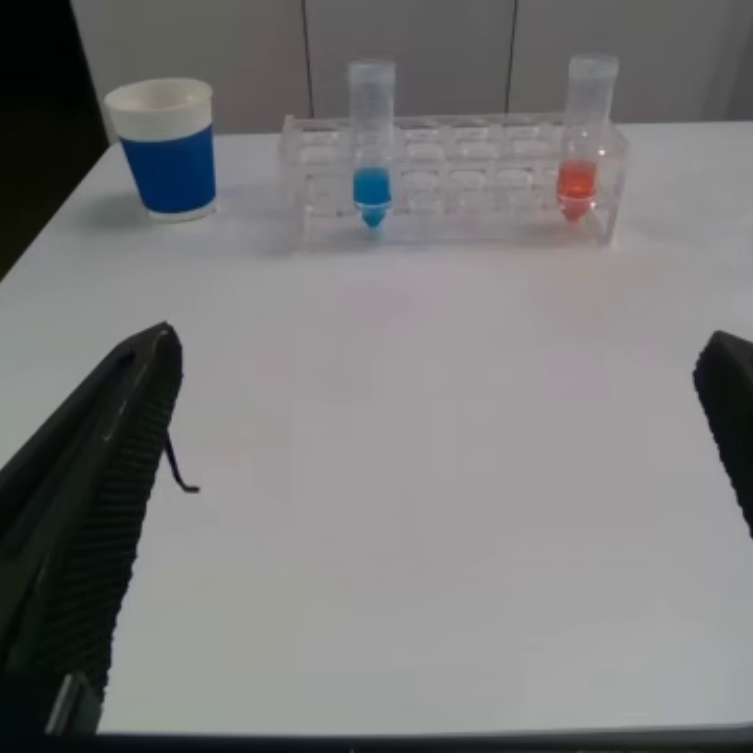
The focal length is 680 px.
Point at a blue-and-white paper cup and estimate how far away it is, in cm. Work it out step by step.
Position in the image: (157, 107)
Endpoints: (157, 81), (164, 221)
Apparent size = √((164 - 157)² + (221 - 81)²) = 140 px
Real size ≈ 10.8 cm
Depth = focal length × real size / apparent size = 680 × 10.8 / 140 = 52.5 cm
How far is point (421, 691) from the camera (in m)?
0.25
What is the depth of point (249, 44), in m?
1.27
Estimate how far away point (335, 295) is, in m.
0.45
